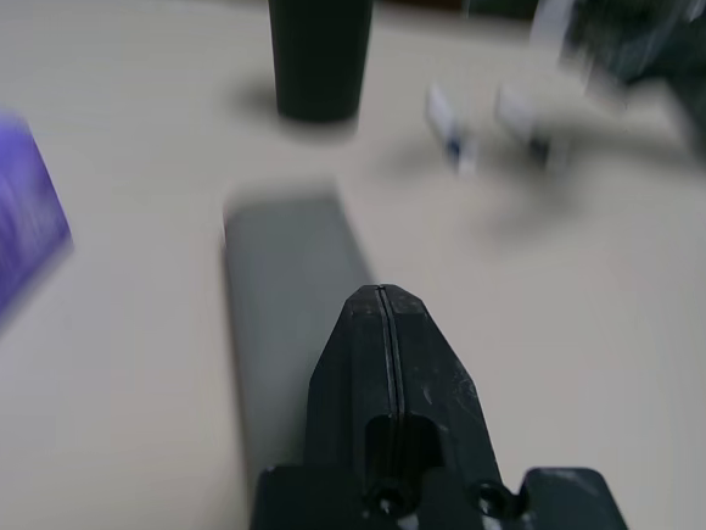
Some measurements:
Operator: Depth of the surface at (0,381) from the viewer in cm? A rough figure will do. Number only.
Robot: 17
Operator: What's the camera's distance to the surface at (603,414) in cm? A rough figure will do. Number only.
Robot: 18
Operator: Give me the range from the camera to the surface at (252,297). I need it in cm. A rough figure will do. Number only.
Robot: 17
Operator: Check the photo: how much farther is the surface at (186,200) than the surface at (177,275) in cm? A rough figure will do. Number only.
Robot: 5
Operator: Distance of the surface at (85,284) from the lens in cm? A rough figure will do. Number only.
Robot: 21
